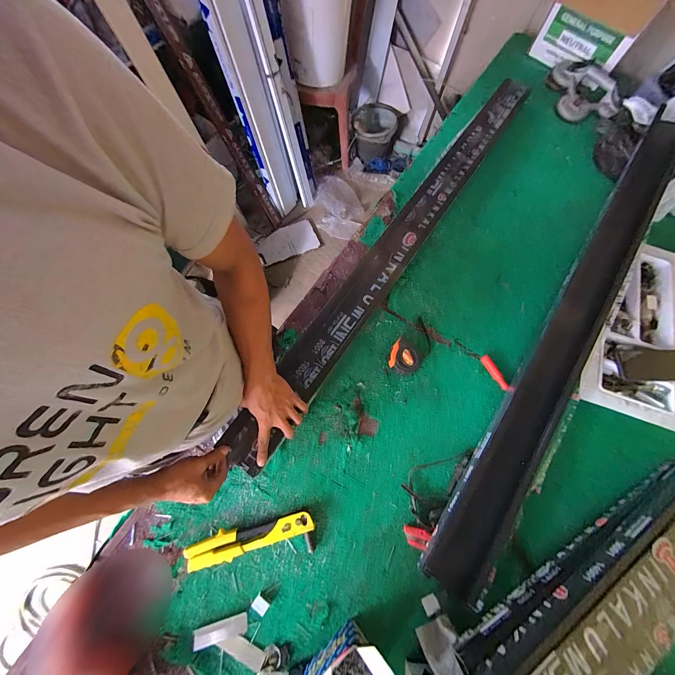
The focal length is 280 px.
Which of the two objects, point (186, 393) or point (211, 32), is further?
point (211, 32)

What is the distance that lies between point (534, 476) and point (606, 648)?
0.805ft

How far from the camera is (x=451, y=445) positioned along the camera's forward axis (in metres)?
0.649

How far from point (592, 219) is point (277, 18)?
3.962 feet

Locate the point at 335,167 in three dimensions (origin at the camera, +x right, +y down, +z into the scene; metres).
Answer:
(-0.009, -0.952, 1.588)

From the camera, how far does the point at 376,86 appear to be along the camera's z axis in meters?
1.435

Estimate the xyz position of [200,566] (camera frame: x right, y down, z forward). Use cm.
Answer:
(-26.1, 43.8, 54.3)

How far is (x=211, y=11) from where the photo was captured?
0.847 meters

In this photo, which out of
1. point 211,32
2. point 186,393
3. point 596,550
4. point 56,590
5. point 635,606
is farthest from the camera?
point 56,590

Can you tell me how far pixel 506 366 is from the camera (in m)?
0.698

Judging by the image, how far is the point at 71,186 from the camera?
161 millimetres

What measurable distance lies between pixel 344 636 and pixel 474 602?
0.815ft

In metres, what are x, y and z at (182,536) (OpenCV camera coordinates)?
(-0.311, 0.400, 0.571)

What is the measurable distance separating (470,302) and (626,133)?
0.805m

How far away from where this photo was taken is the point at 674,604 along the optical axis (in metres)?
0.468

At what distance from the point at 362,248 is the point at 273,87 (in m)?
0.803

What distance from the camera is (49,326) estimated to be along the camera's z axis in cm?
16.7

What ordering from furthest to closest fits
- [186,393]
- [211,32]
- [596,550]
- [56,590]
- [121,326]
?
[56,590]
[211,32]
[596,550]
[186,393]
[121,326]

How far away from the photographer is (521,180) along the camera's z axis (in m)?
0.936

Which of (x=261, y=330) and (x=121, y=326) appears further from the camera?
(x=261, y=330)

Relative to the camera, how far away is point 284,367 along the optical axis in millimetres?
619

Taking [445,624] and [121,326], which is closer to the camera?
[121,326]

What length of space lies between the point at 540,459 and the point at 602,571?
0.189 meters
